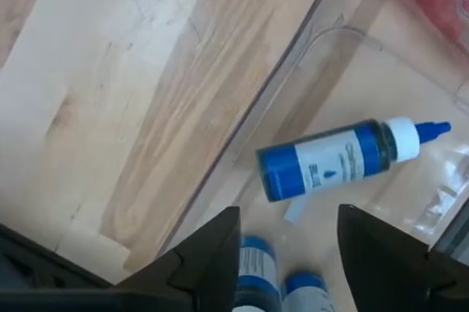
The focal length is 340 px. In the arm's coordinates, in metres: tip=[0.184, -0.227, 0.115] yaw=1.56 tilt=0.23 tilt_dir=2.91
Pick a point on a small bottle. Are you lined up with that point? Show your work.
Small bottle: pixel (328, 160)
Spot straight below the gripper: (272, 173)
Gap right in the image ≈ 0.033 m
Gap up in the image ≈ 0.007 m
Image right, in the arm's axes = (cos(yaw), sin(yaw)) = (cos(1.56), sin(1.56)) = (0.011, 1.000)
Image up, in the arm's axes = (-sin(yaw), cos(yaw)) = (-1.000, 0.011)
Move = gap right * image right + gap up * image up = 0.033 * (0.011, 1.000) + 0.007 * (-1.000, 0.011) = (-0.007, 0.033) m
New position = tip + move = (0.184, -0.227) + (-0.007, 0.033) = (0.177, -0.194) m
Distance to move = sqrt((-0.007)^2 + 0.033^2) = 0.034 m
Lined up (within 0.02 m)? 0.034 >= 0.02, so no
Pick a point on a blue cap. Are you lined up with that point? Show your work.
Blue cap: pixel (431, 129)
Spot straight below the gripper: (272, 173)
Gap right in the image ≈ 0.099 m
Gap up in the image ≈ 0.024 m
Image right, in the arm's axes = (cos(yaw), sin(yaw)) = (cos(1.56), sin(1.56)) = (0.011, 1.000)
Image up, in the arm's axes = (-sin(yaw), cos(yaw)) = (-1.000, 0.011)
Move = gap right * image right + gap up * image up = 0.099 * (0.011, 1.000) + 0.024 * (-1.000, 0.011) = (-0.023, 0.099) m
New position = tip + move = (0.184, -0.227) + (-0.023, 0.099) = (0.161, -0.128) m
Distance to move = sqrt((-0.023)^2 + 0.099^2) = 0.102 m
Lined up (within 0.02 m)? 0.102 >= 0.02, so no
